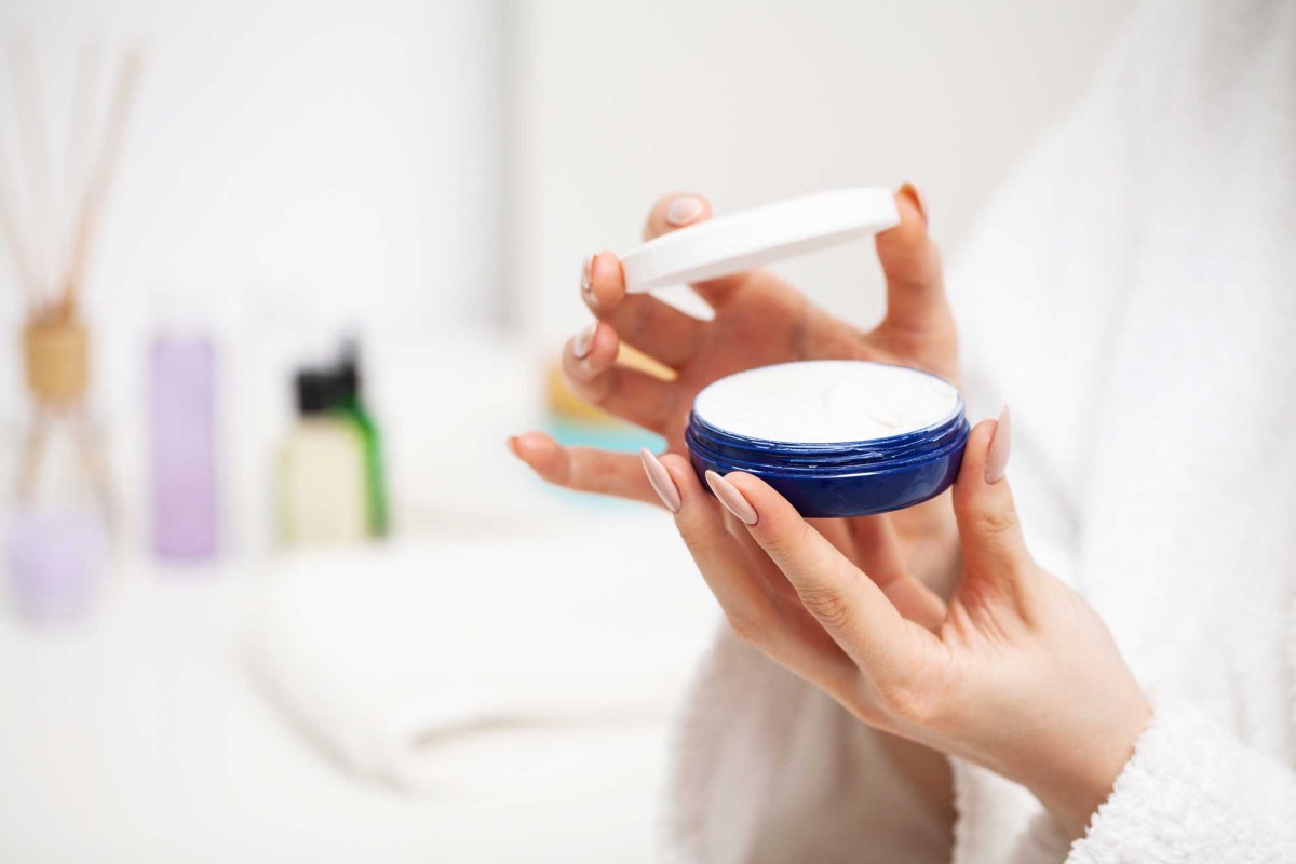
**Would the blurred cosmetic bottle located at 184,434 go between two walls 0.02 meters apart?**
No

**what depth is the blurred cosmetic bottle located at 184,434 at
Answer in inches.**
36.4

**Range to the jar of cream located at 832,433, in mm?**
489

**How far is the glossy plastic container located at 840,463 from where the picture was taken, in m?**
0.481

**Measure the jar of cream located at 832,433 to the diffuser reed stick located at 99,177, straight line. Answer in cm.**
60.9

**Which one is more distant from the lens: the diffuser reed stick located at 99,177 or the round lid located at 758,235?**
diffuser reed stick

